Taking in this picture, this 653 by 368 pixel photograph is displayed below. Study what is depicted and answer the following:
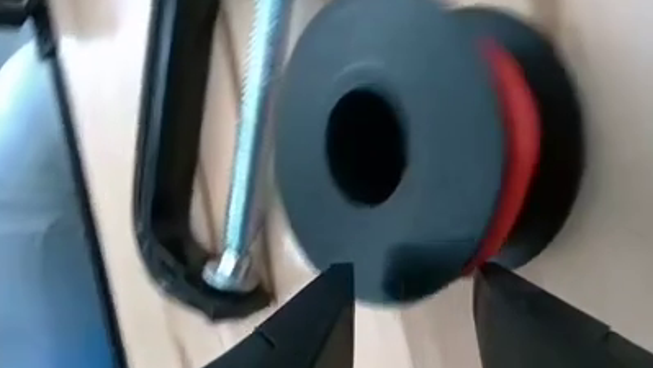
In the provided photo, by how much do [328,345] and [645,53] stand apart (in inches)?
3.47

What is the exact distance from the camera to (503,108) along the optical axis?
94 millimetres

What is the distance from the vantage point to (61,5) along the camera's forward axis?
0.289 meters

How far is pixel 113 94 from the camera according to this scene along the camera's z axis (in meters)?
0.262

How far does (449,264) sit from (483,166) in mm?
20

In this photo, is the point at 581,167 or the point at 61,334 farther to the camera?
the point at 61,334

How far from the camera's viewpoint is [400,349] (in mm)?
159

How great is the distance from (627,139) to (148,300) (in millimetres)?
227

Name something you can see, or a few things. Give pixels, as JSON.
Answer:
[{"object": "red cord spool", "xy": [429, 162]}]

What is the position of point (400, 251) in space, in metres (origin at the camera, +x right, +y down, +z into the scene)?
(0.015, 0.014, 0.109)

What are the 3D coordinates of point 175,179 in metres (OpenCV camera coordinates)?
(-0.061, -0.002, 0.221)

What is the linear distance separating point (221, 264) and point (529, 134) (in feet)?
0.413

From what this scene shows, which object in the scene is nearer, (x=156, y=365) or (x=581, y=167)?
(x=581, y=167)

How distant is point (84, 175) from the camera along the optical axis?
0.296m

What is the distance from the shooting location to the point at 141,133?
0.220 metres

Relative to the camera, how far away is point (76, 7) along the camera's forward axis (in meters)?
0.277

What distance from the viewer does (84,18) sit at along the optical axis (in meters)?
0.273

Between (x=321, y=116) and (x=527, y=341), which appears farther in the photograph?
(x=321, y=116)
